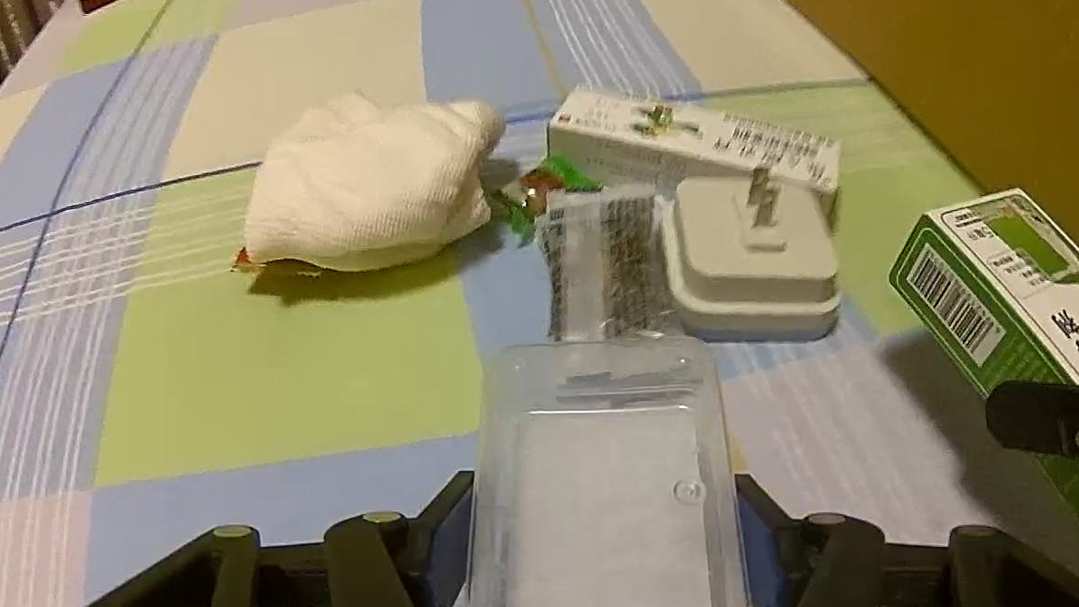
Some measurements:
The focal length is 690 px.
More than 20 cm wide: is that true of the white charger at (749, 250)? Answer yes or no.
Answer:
No.
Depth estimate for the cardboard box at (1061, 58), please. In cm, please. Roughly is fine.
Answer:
24 cm.
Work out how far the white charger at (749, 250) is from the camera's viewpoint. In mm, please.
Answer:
235 mm.
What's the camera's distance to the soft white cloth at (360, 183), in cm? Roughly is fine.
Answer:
23 cm.
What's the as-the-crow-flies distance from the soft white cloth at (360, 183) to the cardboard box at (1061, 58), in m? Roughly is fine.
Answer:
0.29 m.
